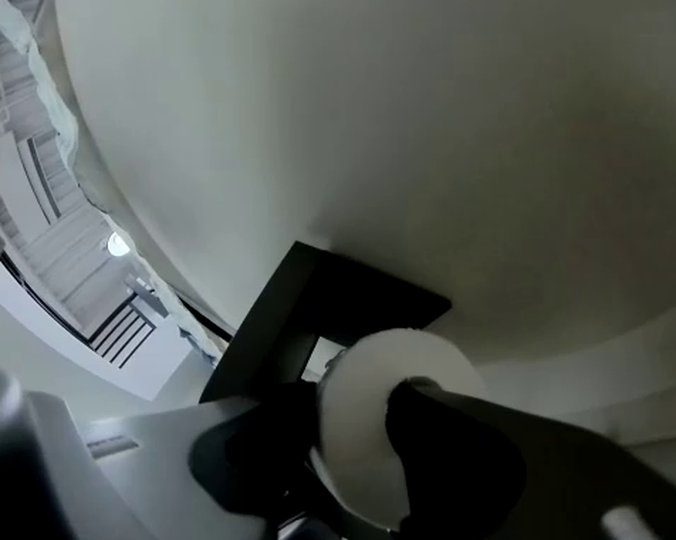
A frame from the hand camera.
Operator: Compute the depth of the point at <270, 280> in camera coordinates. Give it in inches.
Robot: ~4.2 in
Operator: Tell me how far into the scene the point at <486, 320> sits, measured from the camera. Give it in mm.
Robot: ~104 mm
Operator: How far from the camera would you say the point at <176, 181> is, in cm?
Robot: ~14.6 cm
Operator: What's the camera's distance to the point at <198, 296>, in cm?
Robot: ~54.6 cm
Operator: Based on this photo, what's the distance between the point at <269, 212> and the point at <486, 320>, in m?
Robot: ~0.141 m
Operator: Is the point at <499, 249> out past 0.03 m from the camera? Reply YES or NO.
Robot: YES
